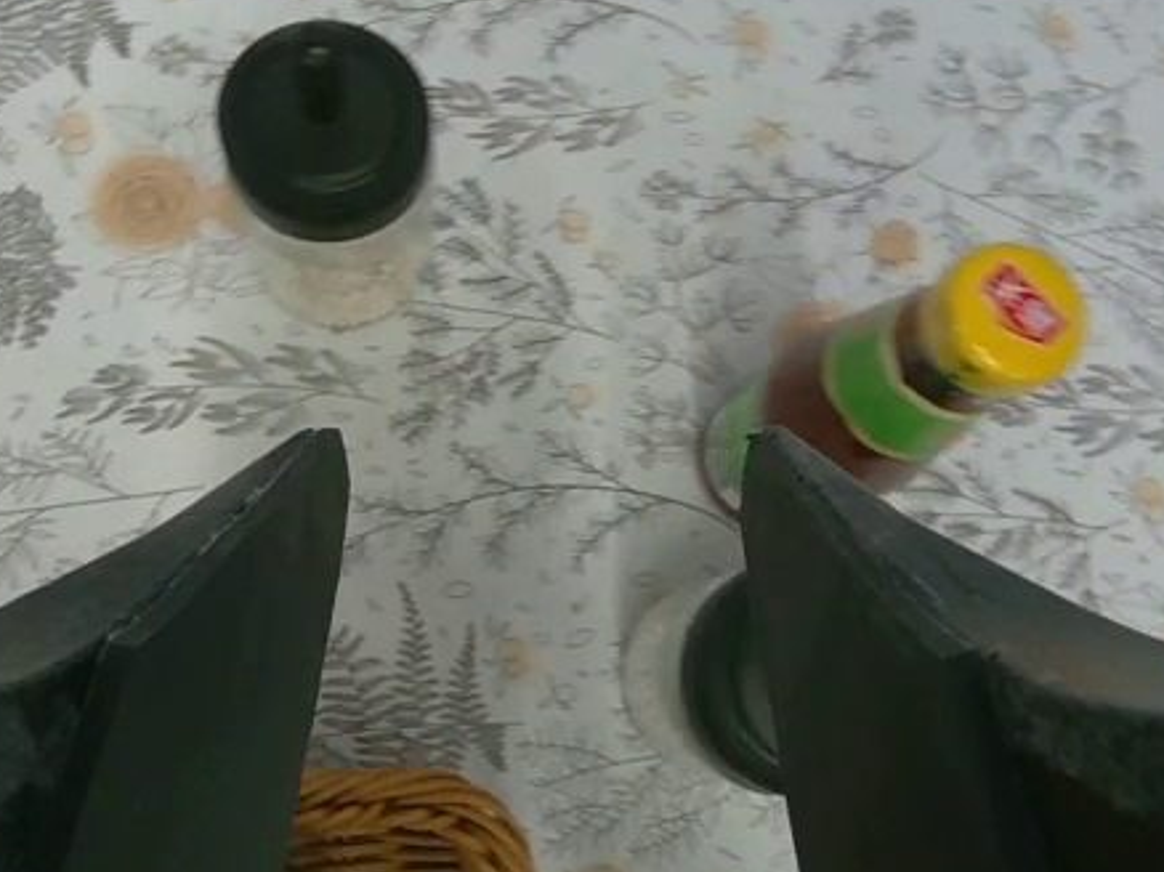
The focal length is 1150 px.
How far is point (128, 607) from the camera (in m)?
0.088
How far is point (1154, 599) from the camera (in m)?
0.427
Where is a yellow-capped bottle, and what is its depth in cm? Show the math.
Location: (883, 386)
Edges: (856, 314), (930, 458)
Size in pixels = √((930 − 856)² + (458 − 314)²) = 162 px
Physical size ≈ 4.1 cm
Depth = focal length × physical size ÷ size in pixels = 1150 × 4.1 ÷ 162 = 29.1 cm
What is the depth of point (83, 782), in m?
0.069
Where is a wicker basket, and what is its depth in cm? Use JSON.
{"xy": [413, 865], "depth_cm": 35.9}
